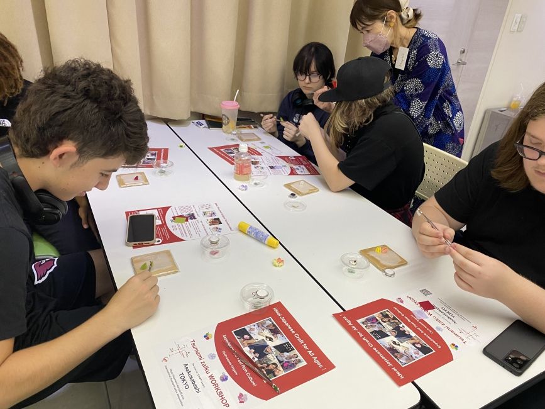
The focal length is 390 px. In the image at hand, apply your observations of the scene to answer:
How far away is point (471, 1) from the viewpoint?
292 centimetres

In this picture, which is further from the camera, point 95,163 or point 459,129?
point 459,129

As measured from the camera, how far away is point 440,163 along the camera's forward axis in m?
1.73

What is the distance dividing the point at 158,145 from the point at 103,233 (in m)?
0.76

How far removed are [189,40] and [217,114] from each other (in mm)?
430

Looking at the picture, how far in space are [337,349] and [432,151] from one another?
1.23m

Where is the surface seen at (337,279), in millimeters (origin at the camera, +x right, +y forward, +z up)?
(174, 1051, -200)

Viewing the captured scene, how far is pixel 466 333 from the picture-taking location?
90cm

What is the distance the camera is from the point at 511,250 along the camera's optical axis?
114 cm

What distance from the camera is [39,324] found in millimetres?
983

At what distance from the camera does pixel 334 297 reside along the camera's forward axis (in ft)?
3.24

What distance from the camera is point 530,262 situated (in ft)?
3.62

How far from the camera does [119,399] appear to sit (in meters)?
1.43

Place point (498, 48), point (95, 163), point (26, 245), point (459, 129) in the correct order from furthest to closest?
point (498, 48) → point (459, 129) → point (95, 163) → point (26, 245)

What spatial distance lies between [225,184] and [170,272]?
55 centimetres

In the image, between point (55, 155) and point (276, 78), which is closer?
point (55, 155)

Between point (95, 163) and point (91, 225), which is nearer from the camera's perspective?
point (95, 163)

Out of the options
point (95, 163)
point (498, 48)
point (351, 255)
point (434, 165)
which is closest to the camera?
point (95, 163)

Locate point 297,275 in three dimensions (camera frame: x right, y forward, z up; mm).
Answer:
(66, 1054, -191)

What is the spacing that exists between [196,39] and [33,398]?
74.0 inches

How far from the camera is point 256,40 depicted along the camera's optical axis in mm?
2260

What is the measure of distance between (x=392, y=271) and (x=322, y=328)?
1.02 feet

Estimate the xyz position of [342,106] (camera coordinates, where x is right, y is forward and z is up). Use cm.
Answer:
(27, 154, 39)
